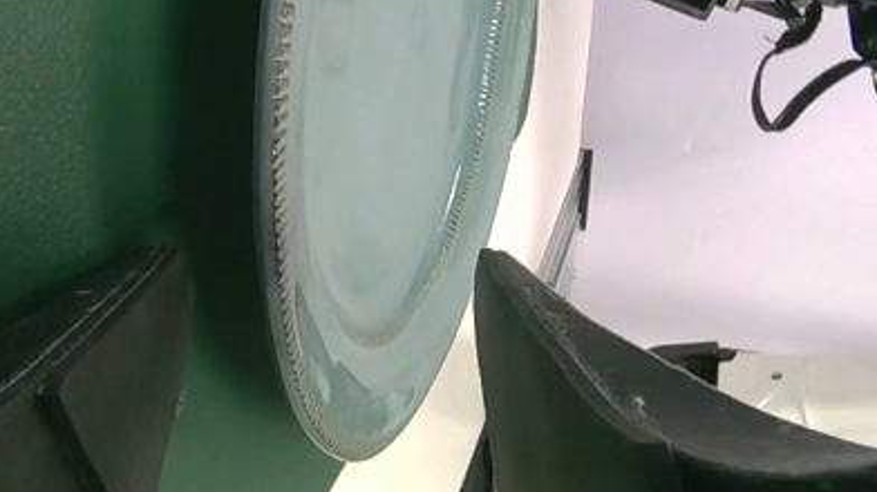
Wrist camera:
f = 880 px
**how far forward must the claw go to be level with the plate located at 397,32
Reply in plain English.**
Along the tool axis, the plate located at 397,32 sits beyond the tool tip by 9.5 cm.

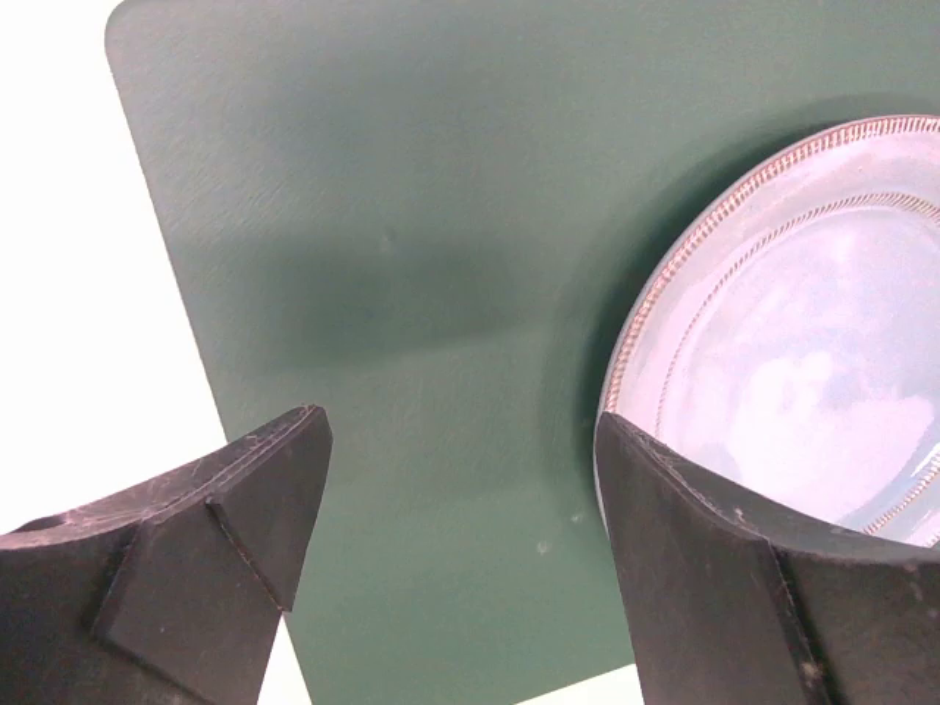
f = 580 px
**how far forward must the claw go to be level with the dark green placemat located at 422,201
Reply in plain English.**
Along the tool axis, the dark green placemat located at 422,201 sits beyond the tool tip by 7.1 cm.

